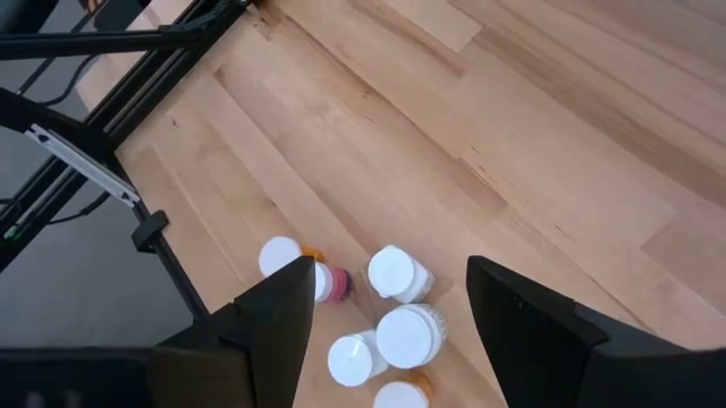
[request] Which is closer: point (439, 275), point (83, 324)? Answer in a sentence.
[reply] Checking point (439, 275) against point (83, 324), the one with less depth is point (439, 275).
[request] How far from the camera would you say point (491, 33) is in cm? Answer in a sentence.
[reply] Point (491, 33) appears at a camera distance of 41.9cm.
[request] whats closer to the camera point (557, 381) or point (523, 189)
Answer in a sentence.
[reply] In the comparison between point (557, 381) and point (523, 189), the closer to the camera is point (557, 381).
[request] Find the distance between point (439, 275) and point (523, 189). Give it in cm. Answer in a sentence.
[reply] The actual distance between point (439, 275) and point (523, 189) is close to 12.1cm.
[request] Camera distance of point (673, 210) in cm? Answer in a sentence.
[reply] Seen from the camera, point (673, 210) lies at a depth of 32.5cm.
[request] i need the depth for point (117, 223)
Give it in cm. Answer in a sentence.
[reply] The image puts point (117, 223) at a depth of 165.0cm.
